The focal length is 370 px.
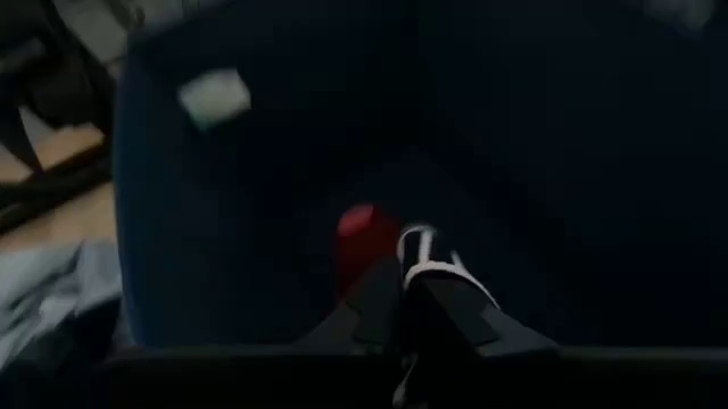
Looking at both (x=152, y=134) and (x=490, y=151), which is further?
(x=490, y=151)

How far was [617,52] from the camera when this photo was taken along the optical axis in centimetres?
21.7

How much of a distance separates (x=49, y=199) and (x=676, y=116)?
2.414ft

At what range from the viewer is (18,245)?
52.8 centimetres

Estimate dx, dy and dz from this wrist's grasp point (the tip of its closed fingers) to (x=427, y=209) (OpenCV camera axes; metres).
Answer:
(0.057, -0.015, 0.292)

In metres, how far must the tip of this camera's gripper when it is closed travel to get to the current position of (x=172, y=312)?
0.115

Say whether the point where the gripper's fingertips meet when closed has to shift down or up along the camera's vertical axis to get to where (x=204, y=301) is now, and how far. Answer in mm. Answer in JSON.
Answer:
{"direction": "down", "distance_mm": 31}

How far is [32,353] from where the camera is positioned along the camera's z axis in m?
0.260

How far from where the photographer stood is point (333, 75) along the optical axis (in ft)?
1.171

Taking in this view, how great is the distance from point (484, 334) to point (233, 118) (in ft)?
1.029

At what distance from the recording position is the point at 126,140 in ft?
0.674

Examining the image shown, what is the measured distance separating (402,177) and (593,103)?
0.218 meters

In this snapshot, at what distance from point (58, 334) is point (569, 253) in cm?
40.9

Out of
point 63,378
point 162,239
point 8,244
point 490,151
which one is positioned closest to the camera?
point 162,239

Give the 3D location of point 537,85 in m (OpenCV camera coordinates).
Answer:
(0.128, -0.090, 0.273)

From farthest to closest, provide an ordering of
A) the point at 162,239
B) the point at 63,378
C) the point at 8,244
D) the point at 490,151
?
the point at 8,244 → the point at 490,151 → the point at 63,378 → the point at 162,239

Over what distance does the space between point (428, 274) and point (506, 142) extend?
0.268 metres

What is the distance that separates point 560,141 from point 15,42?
41.7 cm

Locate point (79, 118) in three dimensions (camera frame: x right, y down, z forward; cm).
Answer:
(-37.0, -11.3, 47.1)

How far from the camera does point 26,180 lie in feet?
1.710

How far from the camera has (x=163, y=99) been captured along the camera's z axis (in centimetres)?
27.3

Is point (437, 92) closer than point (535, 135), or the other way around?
point (535, 135)

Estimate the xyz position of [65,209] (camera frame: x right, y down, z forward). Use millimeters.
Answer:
(-453, 5, 550)

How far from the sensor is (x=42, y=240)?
52.6 cm

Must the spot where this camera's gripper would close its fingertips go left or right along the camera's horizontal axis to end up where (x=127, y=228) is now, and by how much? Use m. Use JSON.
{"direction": "left", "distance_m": 0.120}

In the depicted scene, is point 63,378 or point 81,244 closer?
point 63,378

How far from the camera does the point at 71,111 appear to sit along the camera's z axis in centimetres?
45.7
